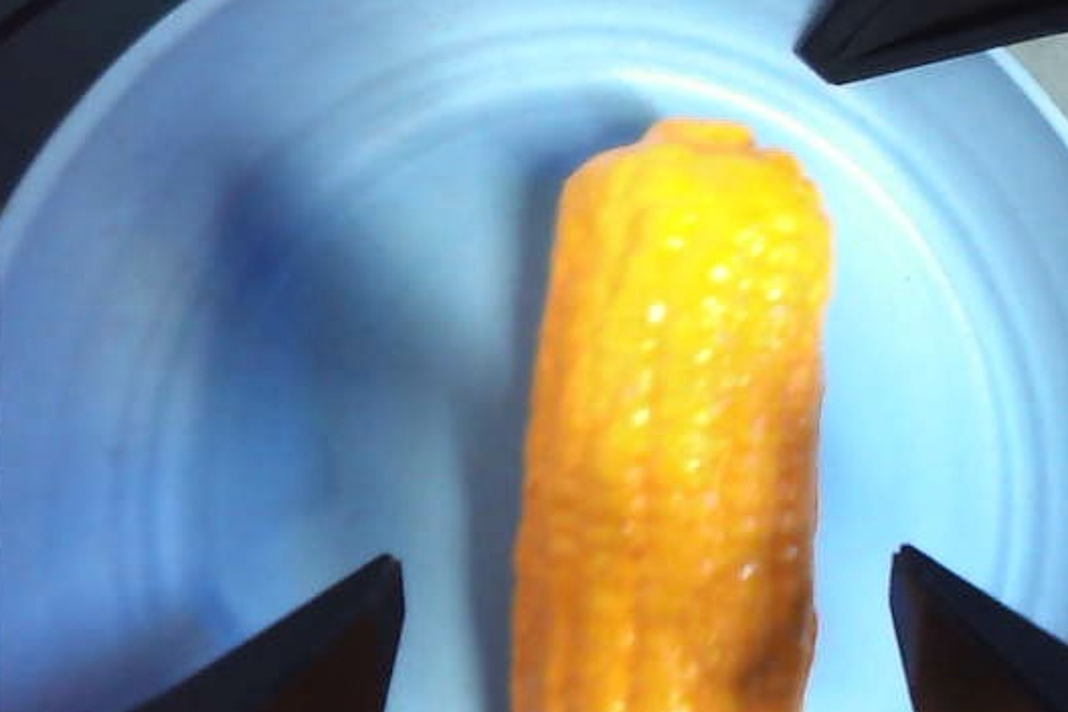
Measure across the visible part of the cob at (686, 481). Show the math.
Physical size ≈ 5.3 cm
Edge pixels: (524, 474), (817, 488)
Size in the image = √((817 − 524)² + (488 − 474)²) = 293 px
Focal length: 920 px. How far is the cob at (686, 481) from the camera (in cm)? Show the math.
Depth = focal length × physical size / size in the image = 920 × 5.3 / 293 = 16.6 cm
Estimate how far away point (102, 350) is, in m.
0.142
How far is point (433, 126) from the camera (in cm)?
17.5
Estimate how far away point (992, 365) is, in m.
0.207
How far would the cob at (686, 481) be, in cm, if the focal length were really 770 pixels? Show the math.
Depth = focal length × physical size / size in the image = 770 × 5.3 / 293 = 13.9 cm
